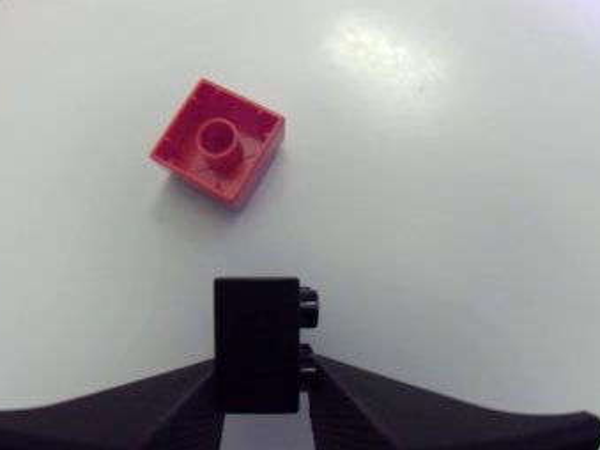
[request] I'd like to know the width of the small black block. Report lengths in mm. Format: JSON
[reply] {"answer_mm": 20}
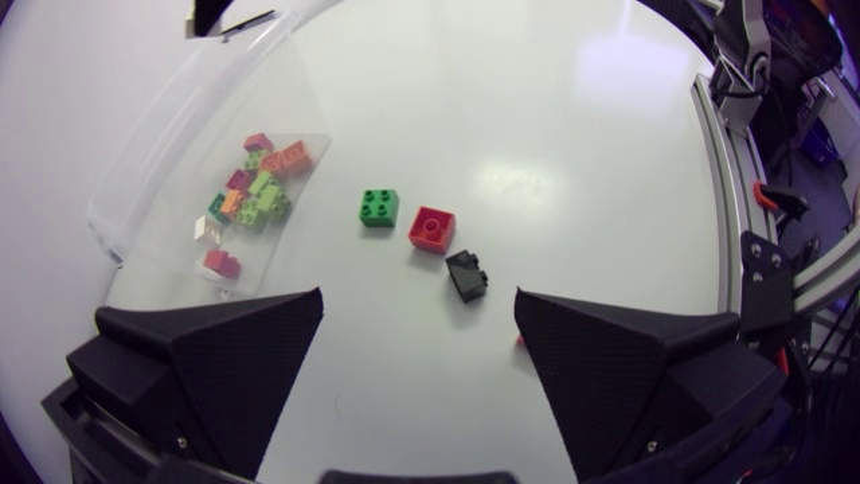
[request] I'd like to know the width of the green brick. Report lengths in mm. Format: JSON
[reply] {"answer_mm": 36}
